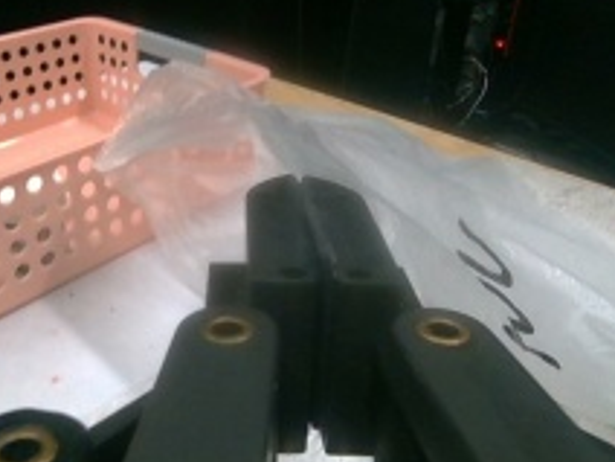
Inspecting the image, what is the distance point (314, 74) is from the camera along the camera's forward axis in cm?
160.3

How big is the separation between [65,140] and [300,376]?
0.459 meters

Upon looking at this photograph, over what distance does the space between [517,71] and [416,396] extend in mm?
1970

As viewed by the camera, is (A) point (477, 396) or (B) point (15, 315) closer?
(A) point (477, 396)

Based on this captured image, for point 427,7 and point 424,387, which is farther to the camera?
point 427,7

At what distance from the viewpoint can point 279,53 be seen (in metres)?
1.498

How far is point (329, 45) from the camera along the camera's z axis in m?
1.594

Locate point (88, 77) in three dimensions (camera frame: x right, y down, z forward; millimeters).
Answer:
(-185, -130, 513)

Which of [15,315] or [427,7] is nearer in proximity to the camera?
[15,315]

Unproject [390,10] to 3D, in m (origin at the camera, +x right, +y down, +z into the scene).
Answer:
(0.203, -0.552, 1.585)

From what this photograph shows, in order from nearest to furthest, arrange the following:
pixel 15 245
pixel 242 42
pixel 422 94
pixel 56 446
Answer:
pixel 56 446 < pixel 15 245 < pixel 242 42 < pixel 422 94

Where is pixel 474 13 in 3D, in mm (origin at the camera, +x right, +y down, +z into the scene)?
(457, -603, 1774)

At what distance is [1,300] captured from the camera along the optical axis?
0.305 metres

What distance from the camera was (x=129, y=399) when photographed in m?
0.275

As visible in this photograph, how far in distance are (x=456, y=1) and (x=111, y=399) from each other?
1.672 metres

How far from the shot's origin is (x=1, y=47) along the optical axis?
449mm

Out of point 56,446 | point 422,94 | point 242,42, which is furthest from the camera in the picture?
point 422,94

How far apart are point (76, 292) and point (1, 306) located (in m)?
0.040

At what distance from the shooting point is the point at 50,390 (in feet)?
0.906

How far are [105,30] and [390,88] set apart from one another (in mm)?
1287

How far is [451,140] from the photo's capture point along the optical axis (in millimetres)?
533

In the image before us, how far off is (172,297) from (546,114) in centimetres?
171.1

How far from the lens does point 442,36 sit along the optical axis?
171.1 cm
